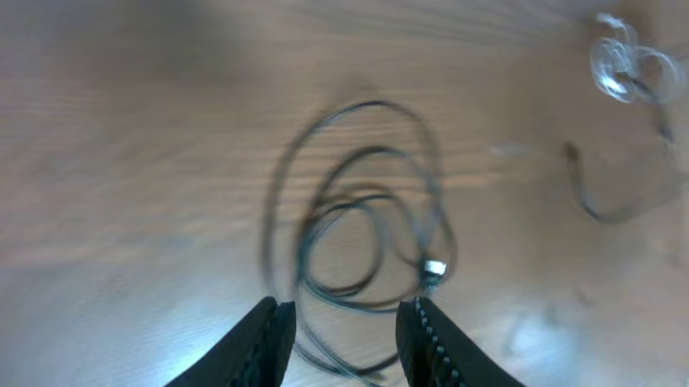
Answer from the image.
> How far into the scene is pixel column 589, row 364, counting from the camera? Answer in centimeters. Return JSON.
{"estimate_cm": 52.1}
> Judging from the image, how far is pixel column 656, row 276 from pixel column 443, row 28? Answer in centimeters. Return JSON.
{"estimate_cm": 60.4}
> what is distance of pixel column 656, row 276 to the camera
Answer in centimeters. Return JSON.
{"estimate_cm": 63.3}
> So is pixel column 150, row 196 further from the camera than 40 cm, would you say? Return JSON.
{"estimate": false}
